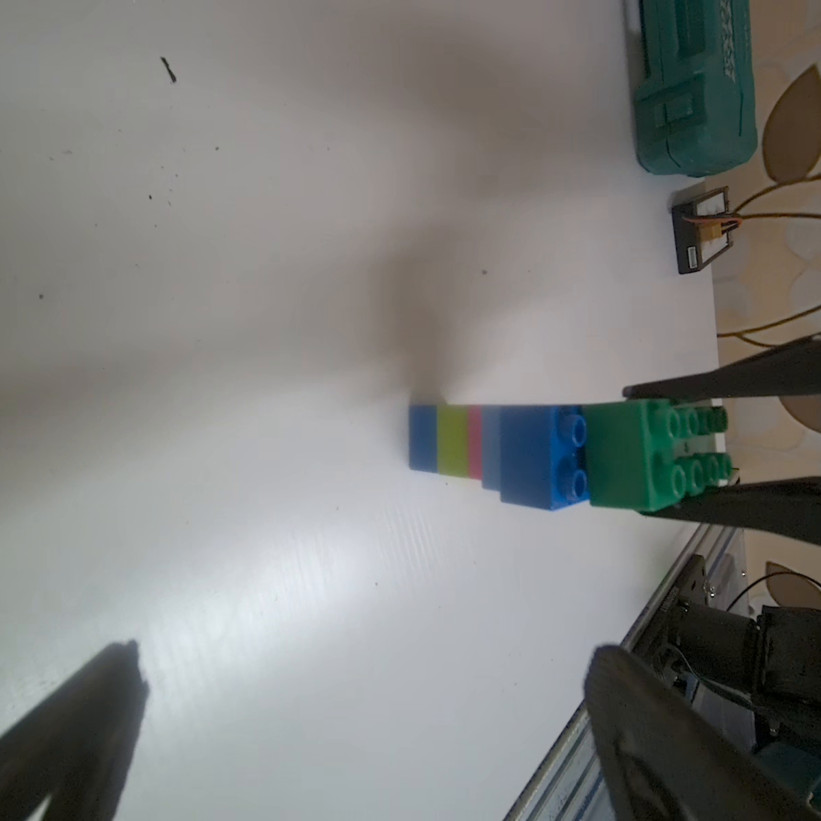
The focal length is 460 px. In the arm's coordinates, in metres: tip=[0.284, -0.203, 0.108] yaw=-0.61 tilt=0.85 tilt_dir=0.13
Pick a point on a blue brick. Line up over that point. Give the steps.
Blue brick: pixel (538, 453)
Going straight down, the gripper lands at: (199, 568)
Offset right in the image ≈ 0.090 m
Offset up in the image ≈ 0.039 m
Image right, in the arm's axes = (cos(yaw), sin(yaw)) = (cos(-0.61), sin(-0.61)) = (0.820, -0.573)
Image up, in the arm's axes = (-sin(yaw), cos(yaw)) = (0.573, 0.820)
Move = offset right × image right + offset up × image up = 0.090 × (0.820, -0.573) + 0.039 × (0.573, 0.820) = (0.096, -0.020) m
Target = tip + move = (0.284, -0.203) + (0.096, -0.020) = (0.380, -0.223) m
Length of the move = √(0.096² + (-0.020)²) = 0.098 m
Lined up before the move (within 0.02 m)? 0.098 ≥ 0.02, so no
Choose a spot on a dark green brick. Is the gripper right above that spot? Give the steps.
Dark green brick: pixel (625, 453)
Going straight down, the gripper lands at: (199, 568)
Offset right in the image ≈ 0.100 m
Offset up in the image ≈ 0.039 m
Image right, in the arm's axes = (cos(yaw), sin(yaw)) = (cos(-0.61), sin(-0.61)) = (0.820, -0.573)
Image up, in the arm's axes = (-sin(yaw), cos(yaw)) = (0.573, 0.820)
Move = offset right × image right + offset up × image up = 0.100 × (0.820, -0.573) + 0.039 × (0.573, 0.820) = (0.104, -0.025) m
Target = tip + move = (0.284, -0.203) + (0.104, -0.025) = (0.388, -0.228) m
Length of the move = √(0.104² + (-0.025)²) = 0.107 m
Lined up (within 0.02 m)? 0.107 ≥ 0.02, so no
